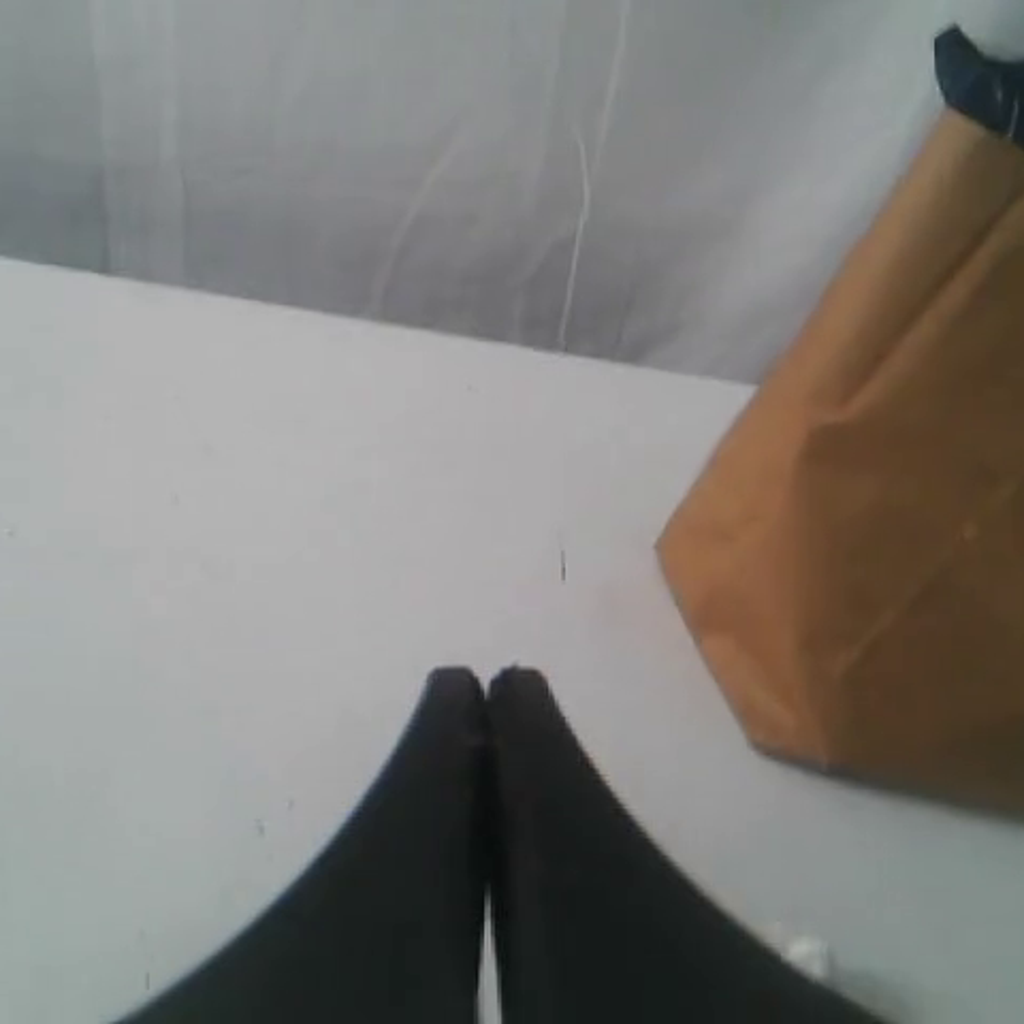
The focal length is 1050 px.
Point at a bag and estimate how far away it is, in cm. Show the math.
Position in the image: (907, 555)
Opposite edges: (906, 178), (906, 788)
Size in pixels = 788 - 178 = 610 px
Real size: about 25.1 cm
Distance from the camera = focal length * real size / size in pixels = 1050 * 25.1 / 610 = 43.2 cm
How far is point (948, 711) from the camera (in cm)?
42.8
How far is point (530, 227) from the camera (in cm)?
80.5
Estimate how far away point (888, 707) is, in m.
0.435
